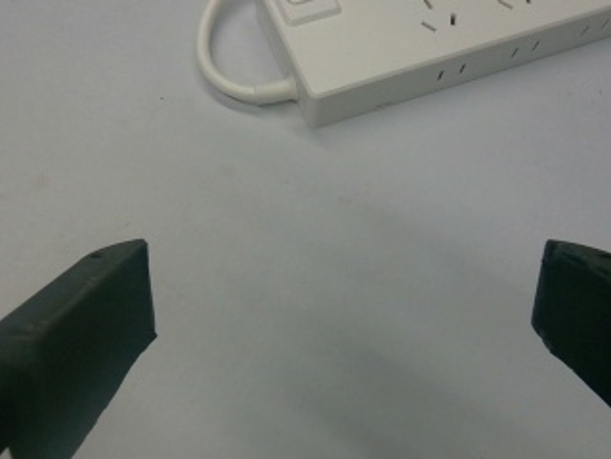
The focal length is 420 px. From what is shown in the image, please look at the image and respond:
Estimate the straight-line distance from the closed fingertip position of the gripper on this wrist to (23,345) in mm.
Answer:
73

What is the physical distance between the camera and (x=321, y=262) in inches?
7.29

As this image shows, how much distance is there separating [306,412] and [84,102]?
0.611 feet

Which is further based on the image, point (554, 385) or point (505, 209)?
point (505, 209)

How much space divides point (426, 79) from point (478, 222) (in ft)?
0.247

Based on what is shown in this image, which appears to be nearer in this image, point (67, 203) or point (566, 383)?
point (566, 383)

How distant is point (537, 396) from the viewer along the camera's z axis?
0.167 metres

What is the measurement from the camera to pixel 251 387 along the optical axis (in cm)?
16.6

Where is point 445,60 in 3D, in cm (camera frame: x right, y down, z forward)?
(6.7, -8.1, 19.9)

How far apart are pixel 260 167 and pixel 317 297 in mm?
69

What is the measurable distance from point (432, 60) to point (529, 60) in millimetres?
70

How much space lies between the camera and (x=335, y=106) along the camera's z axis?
0.199 metres

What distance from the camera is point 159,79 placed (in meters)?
0.220

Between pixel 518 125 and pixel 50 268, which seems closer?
pixel 50 268

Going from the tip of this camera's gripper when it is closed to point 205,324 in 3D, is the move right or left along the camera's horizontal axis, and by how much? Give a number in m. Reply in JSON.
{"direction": "left", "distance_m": 0.050}

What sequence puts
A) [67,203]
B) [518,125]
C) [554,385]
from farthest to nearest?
[518,125], [67,203], [554,385]

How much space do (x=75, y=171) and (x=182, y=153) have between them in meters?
0.052

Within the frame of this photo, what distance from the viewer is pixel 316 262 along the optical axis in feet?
0.607

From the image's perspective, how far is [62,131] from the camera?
8.15 inches

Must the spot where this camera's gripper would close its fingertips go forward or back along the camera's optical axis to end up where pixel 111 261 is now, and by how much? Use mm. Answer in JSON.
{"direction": "back", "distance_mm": 33}

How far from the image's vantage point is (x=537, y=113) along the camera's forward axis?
0.217 metres

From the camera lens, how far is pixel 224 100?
0.215 m

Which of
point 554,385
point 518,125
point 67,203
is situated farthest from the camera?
point 518,125

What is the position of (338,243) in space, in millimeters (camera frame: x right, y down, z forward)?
(15, 6, 188)

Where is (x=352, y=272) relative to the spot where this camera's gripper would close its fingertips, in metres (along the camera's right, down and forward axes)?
(0.013, 0.013, 0.072)

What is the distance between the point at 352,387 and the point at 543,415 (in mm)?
77

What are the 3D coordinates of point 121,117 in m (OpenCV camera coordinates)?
(-0.094, -0.057, 0.210)
